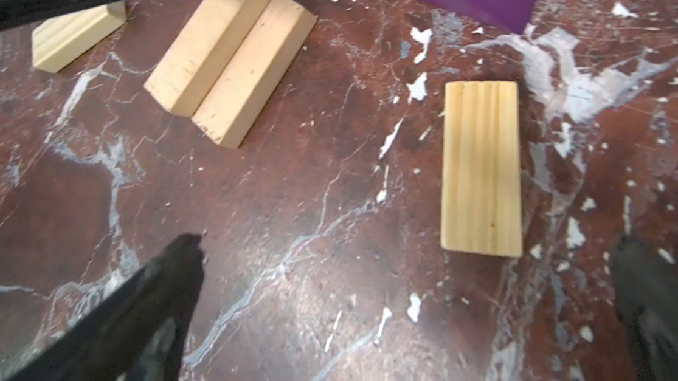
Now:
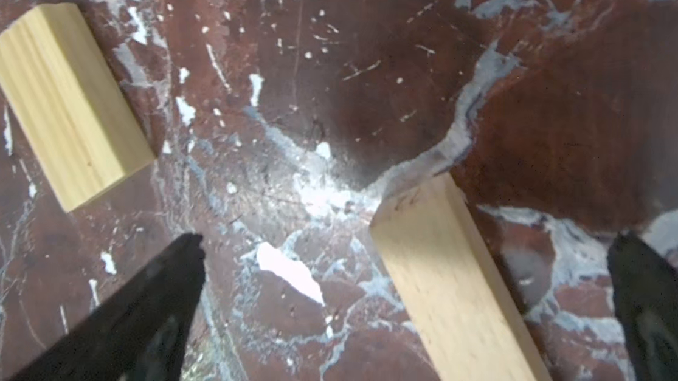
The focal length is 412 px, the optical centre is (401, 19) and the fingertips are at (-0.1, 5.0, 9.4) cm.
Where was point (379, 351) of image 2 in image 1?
out of view
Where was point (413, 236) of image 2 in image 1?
out of view
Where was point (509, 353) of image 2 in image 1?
out of view
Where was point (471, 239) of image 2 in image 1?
out of view
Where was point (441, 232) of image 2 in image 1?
out of view
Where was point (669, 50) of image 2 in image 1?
out of view
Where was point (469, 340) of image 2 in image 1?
out of view
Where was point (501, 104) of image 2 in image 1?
out of view
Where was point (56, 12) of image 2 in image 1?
[517, 92]
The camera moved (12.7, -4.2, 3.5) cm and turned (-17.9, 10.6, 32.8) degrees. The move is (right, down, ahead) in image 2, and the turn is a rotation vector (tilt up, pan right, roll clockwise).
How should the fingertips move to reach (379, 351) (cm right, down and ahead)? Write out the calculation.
Same point in image 1: out of view, so can't triangulate
Depth ≈ 13.4 cm
Right of the camera ≈ -0.7 cm
Down from the camera ≈ 10.2 cm
From the fingertips = (right, down, depth) - fingertips = (-0.7, 10.2, 13.4) - (-0.1, 5.0, 9.4) = (-0.6, 5.2, 4.0) cm
Is that point where the fingertips would close? no
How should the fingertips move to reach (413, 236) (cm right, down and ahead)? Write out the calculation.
Same point in image 1: out of view, so can't triangulate
Depth ≈ 11.2 cm
Right of the camera ≈ 0.3 cm
Down from the camera ≈ 5.5 cm
From the fingertips = (right, down, depth) - fingertips = (0.3, 5.5, 11.2) - (-0.1, 5.0, 9.4) = (0.4, 0.5, 1.8) cm
Is that point where the fingertips would close? maybe
